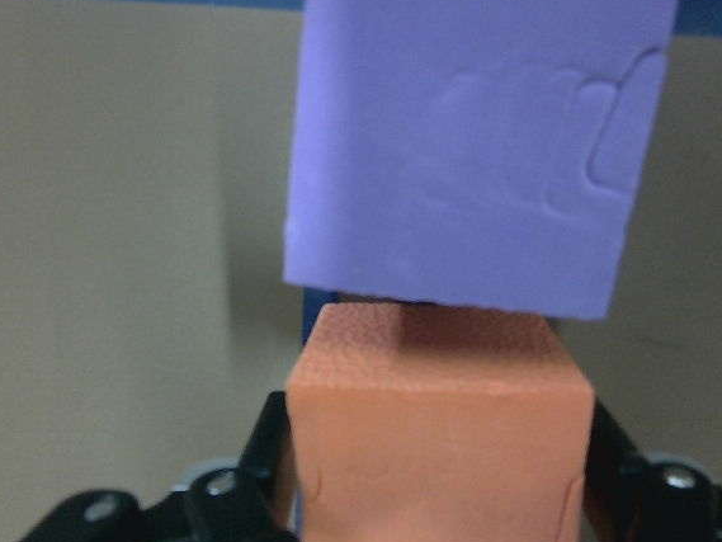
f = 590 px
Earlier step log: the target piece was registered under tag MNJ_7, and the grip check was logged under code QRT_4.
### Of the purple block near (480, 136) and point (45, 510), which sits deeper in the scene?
point (45, 510)

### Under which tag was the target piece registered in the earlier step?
The target piece was registered under tag MNJ_7.

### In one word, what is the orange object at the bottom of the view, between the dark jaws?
Block

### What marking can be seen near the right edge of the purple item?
It has curved, rounded lines pressed or molded into its surface.

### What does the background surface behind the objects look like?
A plain grey-beige surface with blue parts

